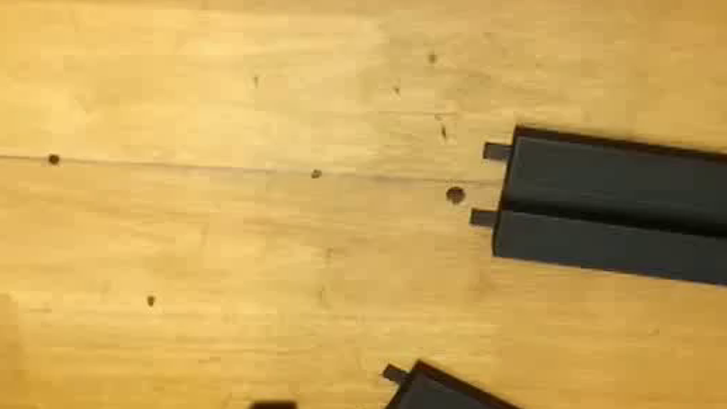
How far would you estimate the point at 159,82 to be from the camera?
497 millimetres

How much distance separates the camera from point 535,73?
1.597 ft

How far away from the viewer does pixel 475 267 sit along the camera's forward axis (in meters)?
0.530

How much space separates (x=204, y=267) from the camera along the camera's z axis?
1.763ft

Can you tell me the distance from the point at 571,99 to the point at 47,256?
277 millimetres

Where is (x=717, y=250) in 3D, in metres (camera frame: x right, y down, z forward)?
(0.177, 0.023, 0.511)

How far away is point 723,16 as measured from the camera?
471 mm

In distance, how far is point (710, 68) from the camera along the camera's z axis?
1.579 ft

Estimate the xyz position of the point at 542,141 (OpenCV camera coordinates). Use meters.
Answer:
(0.085, -0.030, 0.493)

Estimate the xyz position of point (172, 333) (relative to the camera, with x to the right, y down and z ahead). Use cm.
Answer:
(-10.3, 7.0, 55.5)

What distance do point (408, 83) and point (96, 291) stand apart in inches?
7.87

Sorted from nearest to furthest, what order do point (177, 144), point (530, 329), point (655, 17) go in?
point (655, 17) < point (177, 144) < point (530, 329)

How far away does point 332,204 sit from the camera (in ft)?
1.702

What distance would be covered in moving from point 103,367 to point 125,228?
0.089 metres

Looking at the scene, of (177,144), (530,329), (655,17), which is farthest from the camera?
(530,329)

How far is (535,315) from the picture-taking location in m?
0.540

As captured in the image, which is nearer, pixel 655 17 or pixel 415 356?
pixel 655 17

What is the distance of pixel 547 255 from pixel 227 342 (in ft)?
0.584

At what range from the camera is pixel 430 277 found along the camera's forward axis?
533 millimetres

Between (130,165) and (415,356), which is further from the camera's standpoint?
(415,356)

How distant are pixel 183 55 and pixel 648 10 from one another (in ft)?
0.702

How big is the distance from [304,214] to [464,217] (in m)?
0.081

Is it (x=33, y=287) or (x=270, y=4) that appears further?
(x=33, y=287)
